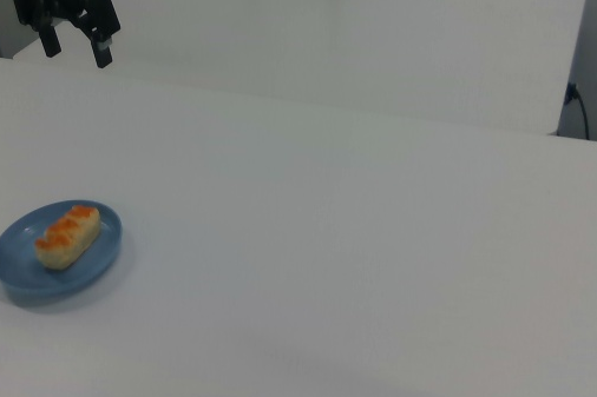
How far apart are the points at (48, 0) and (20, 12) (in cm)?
6.5
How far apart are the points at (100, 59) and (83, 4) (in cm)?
7.0
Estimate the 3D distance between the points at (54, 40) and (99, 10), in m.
0.130
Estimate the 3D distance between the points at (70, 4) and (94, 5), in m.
0.041
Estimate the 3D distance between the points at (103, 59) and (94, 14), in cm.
6.6
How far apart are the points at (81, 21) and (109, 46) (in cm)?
4.6
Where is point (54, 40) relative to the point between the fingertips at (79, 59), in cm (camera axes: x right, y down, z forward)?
-3.6, -2.6, 1.7
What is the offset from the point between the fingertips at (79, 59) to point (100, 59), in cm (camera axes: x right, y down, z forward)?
3.4, 0.4, -3.8
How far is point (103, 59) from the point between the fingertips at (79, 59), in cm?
5.3
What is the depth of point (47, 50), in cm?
92.6
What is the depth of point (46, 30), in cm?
91.9
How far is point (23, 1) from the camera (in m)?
0.898
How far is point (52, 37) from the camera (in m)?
0.929
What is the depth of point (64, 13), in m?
0.854
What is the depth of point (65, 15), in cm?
85.6
